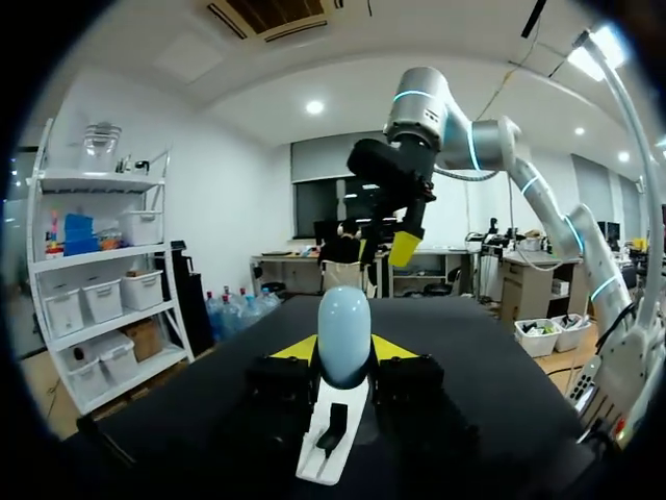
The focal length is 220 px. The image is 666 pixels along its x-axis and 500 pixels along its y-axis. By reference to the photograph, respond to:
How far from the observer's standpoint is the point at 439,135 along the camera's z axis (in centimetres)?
26.3

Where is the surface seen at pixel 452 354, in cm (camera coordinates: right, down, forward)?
(21.5, 19.8, 36.2)

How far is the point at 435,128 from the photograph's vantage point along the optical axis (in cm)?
25.7

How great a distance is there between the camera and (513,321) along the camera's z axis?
53.58 inches

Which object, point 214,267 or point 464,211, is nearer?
point 214,267

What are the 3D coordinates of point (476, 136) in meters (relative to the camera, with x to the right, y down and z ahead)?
(0.228, -0.201, 0.286)

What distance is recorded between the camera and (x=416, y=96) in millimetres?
260

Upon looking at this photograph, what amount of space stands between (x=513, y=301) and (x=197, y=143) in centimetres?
340.5

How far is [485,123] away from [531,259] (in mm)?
1684

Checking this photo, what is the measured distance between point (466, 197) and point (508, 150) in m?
2.792

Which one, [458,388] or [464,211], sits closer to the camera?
[458,388]

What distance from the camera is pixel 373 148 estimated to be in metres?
0.245

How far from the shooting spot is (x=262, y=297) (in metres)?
1.888

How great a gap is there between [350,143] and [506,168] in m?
3.120

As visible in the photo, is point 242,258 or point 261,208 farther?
point 261,208

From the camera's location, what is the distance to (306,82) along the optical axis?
62.87 inches

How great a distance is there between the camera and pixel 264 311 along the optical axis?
1.747 m

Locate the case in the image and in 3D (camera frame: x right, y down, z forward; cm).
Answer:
(343, 331), at (0.0, 3.1, 8.4)
